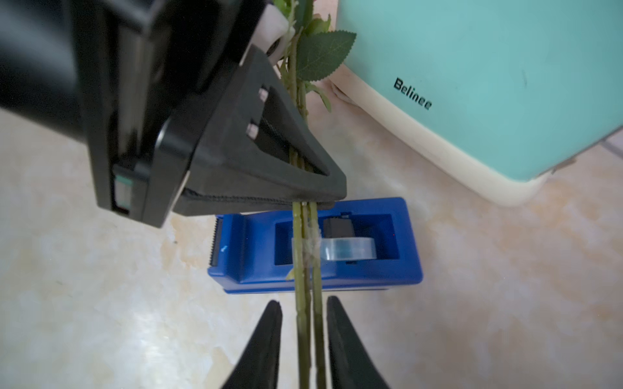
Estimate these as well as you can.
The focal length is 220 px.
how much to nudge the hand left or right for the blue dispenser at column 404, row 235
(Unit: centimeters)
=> Right 7.2 centimeters
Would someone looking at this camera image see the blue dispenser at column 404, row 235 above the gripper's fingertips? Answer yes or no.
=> Yes
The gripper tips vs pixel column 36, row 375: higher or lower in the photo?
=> Higher
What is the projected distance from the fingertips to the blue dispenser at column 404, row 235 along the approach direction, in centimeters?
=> Approx. 6.5 centimeters
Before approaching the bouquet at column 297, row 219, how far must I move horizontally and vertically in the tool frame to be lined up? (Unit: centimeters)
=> Left 0.4 centimeters / up 2.6 centimeters
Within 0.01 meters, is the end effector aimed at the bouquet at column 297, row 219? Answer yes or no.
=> No
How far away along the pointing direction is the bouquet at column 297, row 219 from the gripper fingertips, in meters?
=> Approx. 0.028 meters
